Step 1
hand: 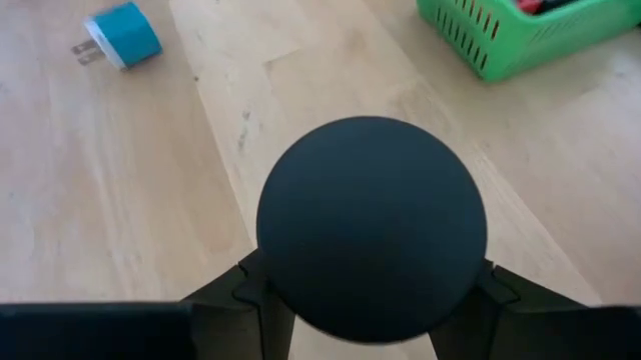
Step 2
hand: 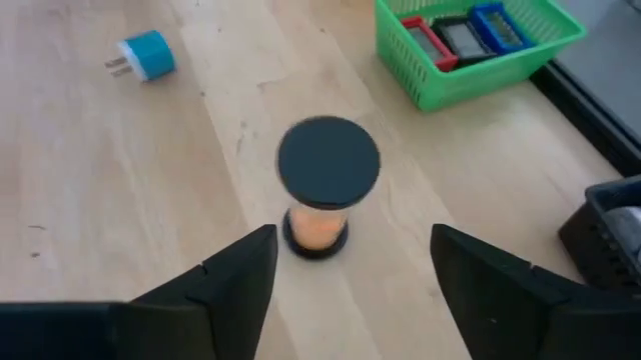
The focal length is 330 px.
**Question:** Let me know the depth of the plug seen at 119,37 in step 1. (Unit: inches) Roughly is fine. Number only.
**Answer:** 8

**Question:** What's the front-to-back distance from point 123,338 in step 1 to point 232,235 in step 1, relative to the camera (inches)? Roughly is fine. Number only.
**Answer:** 5

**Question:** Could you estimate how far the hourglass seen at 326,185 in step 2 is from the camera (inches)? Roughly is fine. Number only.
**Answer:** 5

